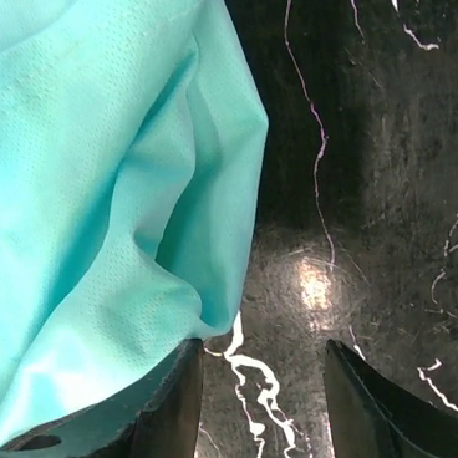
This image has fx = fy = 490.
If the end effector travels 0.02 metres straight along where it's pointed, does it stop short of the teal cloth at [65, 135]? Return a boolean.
True
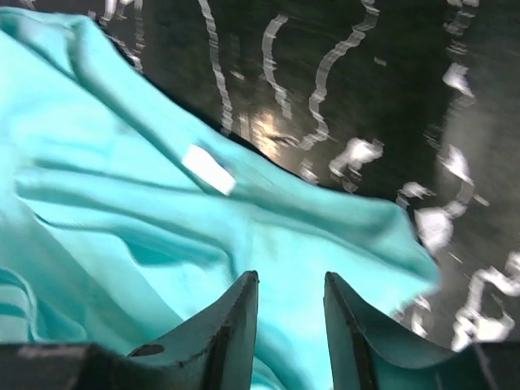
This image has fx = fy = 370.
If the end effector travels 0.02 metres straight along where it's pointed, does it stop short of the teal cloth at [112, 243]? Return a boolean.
True
